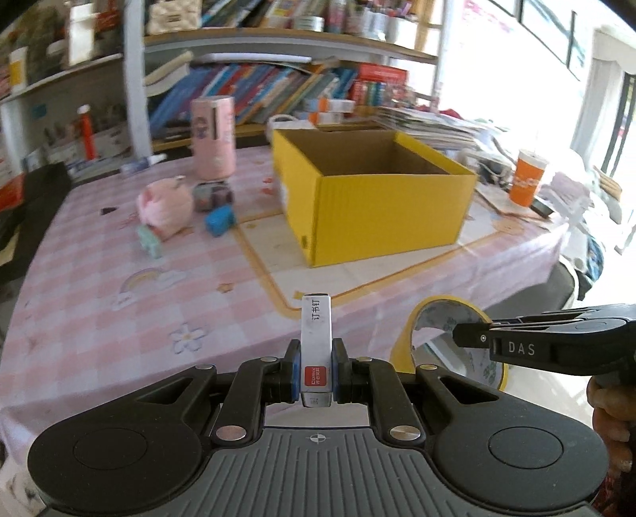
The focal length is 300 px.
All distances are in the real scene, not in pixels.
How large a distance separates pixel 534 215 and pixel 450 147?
0.335 meters

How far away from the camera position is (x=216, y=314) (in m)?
0.295

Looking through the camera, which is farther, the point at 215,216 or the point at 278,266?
the point at 215,216

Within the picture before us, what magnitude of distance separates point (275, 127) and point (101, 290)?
572 mm

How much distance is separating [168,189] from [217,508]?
39.6 cm

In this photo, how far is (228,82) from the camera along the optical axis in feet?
2.150

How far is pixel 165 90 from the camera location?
55.6 cm

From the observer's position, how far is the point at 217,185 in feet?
1.434

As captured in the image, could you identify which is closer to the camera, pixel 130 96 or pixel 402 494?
pixel 402 494

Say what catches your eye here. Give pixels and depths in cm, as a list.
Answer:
- open yellow cardboard box (381,207): 33.5 cm
- slim white staple box (315,342): 12.4 cm
- pink-checked table (119,278): 31.8 cm

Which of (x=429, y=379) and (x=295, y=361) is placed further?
(x=295, y=361)

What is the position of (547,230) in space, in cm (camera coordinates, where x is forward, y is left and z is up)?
(54.0, -53.3, 10.4)

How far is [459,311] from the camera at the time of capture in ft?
0.668

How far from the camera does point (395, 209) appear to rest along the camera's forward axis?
1.126ft

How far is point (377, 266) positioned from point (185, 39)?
0.696 m

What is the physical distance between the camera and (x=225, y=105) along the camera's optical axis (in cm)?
46.8

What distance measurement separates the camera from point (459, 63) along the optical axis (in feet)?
3.708

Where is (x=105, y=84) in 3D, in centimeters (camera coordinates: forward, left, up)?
(59.1, 66.1, 58.5)
